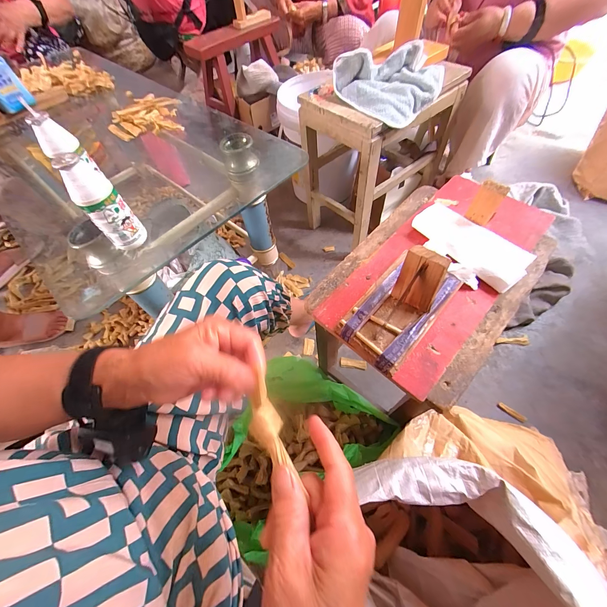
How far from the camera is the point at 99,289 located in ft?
1.34

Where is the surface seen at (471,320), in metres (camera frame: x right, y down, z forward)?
(0.215, 0.021, 0.353)

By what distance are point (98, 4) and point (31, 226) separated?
1.45 metres

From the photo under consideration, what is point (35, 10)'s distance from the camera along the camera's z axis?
908 millimetres

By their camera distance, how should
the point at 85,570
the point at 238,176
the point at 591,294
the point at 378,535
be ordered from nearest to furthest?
the point at 85,570 → the point at 378,535 → the point at 238,176 → the point at 591,294

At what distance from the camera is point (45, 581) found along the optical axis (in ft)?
0.53

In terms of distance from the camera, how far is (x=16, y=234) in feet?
3.44

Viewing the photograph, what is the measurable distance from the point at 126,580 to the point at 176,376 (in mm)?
143

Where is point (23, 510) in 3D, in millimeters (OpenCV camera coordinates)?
(-181, 134, 179)

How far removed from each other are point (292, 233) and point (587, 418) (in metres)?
0.98

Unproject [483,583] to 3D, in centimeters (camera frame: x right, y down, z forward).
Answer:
(25.1, 39.1, 38.6)

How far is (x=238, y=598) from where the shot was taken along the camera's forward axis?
29.4 cm

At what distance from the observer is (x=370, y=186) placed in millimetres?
714

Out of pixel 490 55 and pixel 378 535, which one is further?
pixel 490 55

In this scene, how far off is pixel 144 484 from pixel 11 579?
0.14 meters

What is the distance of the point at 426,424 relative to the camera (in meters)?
0.45

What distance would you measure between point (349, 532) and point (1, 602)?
18.7cm

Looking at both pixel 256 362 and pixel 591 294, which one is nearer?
pixel 256 362

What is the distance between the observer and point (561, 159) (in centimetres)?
107.0

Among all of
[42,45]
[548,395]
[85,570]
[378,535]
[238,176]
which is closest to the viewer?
[85,570]

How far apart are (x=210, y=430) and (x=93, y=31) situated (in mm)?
2417

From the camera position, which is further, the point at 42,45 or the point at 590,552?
the point at 42,45

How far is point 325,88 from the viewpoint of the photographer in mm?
683
